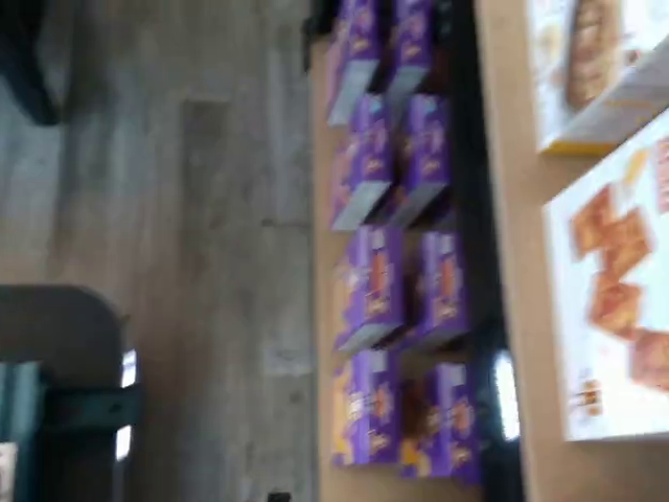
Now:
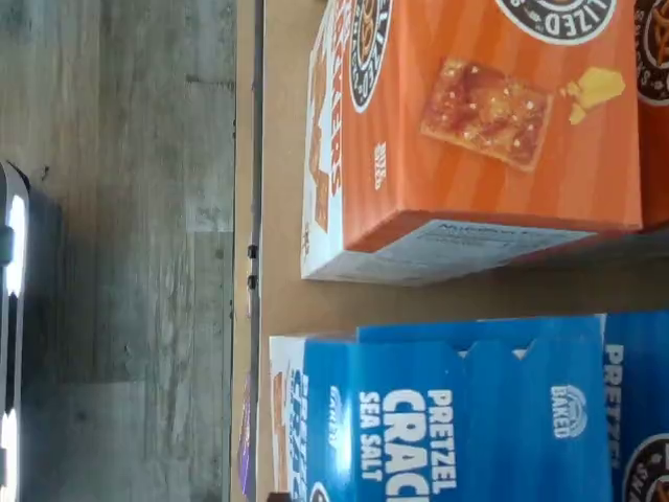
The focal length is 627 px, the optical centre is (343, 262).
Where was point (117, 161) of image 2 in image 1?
[195, 307]
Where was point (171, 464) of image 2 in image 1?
out of view
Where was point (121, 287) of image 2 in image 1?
[198, 438]
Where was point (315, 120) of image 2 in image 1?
[603, 276]
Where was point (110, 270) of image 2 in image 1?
[187, 420]
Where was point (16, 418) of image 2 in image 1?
out of view
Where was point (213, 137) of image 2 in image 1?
[289, 280]
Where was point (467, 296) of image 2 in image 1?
out of view
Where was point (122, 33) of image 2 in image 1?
[201, 185]
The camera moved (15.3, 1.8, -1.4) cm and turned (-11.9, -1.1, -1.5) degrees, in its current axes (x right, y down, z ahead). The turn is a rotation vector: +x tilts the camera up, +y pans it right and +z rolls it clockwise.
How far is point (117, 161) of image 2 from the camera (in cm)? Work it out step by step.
Match in image 1: (195, 307)
Lens distortion: small
With the camera's turn undone = (195, 307) rotated by (11.9, 1.1, 1.5) degrees = (207, 172)
Shift in x = 207 - 117 = 90 px
Pixels from centre = 207 - 343 = -136 px
Depth = (focal length * move right - pixels from centre * move ahead) / shift = (627 * 15.3 - (-136) * (-1.4)) / 90 = (9593.1 - 190.4) / 90 = 9402.7 / 90 = 104.5 cm
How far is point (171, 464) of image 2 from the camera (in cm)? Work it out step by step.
Match in image 1: out of view, so can't triangulate
Depth ~ 102.2 cm
